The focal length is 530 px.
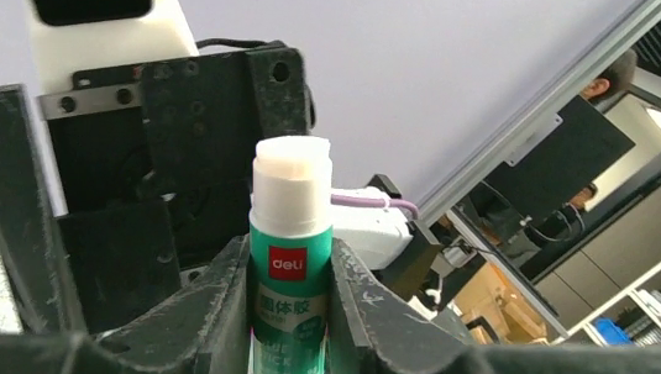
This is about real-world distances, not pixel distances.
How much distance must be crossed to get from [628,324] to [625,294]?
250 mm

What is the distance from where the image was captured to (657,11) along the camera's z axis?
749 millimetres

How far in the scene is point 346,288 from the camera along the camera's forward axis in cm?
10.5

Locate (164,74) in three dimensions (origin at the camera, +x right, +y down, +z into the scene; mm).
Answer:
(-60, -41, 189)

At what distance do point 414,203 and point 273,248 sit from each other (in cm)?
75.9

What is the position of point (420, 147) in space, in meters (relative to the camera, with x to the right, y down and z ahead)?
(0.135, -0.060, 0.816)

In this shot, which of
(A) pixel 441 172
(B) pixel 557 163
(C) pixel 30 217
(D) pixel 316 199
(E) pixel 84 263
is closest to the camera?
(D) pixel 316 199

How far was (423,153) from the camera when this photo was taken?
0.822 meters

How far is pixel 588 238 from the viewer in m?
4.595

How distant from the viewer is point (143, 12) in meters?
0.192

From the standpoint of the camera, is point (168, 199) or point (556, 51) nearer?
point (168, 199)

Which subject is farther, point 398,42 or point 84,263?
point 398,42

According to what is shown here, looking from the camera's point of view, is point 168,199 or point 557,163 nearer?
point 168,199

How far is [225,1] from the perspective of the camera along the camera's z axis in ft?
2.195

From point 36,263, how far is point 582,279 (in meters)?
4.933

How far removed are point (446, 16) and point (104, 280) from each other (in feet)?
2.100

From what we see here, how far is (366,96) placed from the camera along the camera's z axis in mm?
762

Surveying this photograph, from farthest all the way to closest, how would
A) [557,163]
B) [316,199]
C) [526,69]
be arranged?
[557,163]
[526,69]
[316,199]

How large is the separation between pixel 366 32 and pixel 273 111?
559 mm

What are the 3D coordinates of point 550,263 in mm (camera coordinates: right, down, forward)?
(1879, 657, 4680)

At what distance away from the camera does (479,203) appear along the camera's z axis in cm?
99.6

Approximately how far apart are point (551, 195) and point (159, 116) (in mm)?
861

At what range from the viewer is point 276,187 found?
11.5cm
